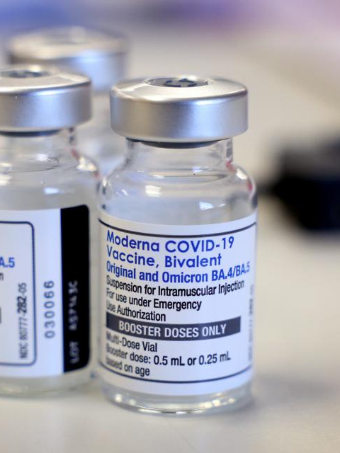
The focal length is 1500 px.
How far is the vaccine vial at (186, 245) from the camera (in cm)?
21.3
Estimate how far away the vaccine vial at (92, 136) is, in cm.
26.1
